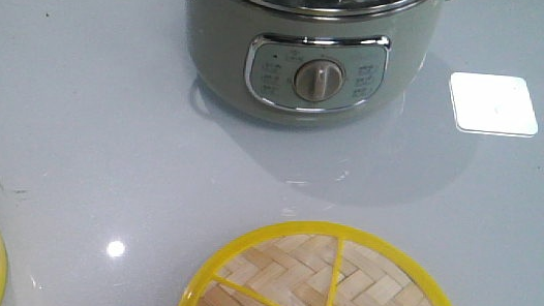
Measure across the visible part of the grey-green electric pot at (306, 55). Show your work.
True span ≈ 21.7 cm
Edge pixels: (191, 55), (424, 55)
Span in the image = 424 - 191 = 233 px
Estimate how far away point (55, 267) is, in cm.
44.0
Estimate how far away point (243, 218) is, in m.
0.47
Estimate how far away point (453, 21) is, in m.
0.62
